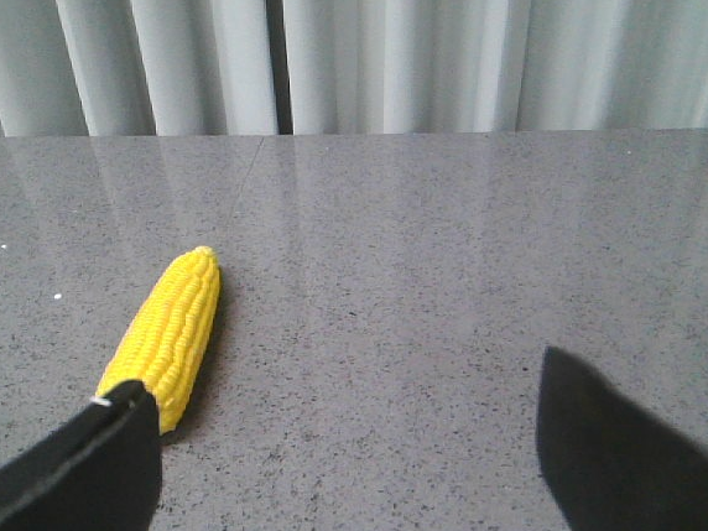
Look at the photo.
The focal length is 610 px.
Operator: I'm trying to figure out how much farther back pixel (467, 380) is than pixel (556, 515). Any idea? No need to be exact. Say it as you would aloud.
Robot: Eight centimetres.
